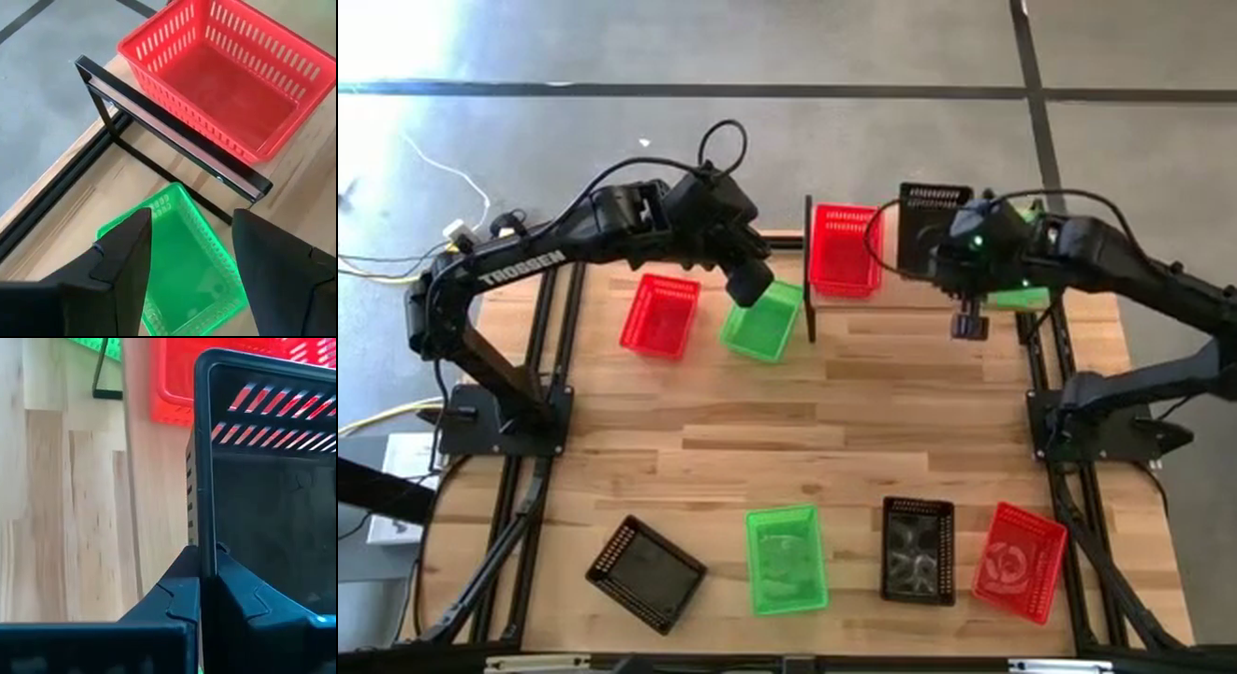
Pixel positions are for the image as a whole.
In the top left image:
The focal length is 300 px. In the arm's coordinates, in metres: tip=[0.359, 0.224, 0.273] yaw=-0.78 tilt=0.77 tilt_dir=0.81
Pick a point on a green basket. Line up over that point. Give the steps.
Green basket: pixel (182, 266)
Where the gripper would land: (184, 282)
Gap right in the picture ~ -0.003 m
Gap up in the picture ~ 0.018 m
Picture right, in the arm's axes = (cos(yaw), sin(yaw)) = (cos(-0.78), sin(-0.78)) = (0.711, -0.703)
Picture up, in the arm's axes = (-sin(yaw), cos(yaw)) = (0.703, 0.711)
Move = gap right * picture right + gap up * picture up = -0.003 * (0.711, -0.703) + 0.018 * (0.703, 0.711) = (0.011, 0.015) m
Target = tip + move = (0.359, 0.224) + (0.011, 0.015) = (0.370, 0.239) m
Distance to move = sqrt(0.011**2 + 0.015**2) = 0.019 m
Already lined up (within 0.02 m)? 0.019 < 0.02, so yes
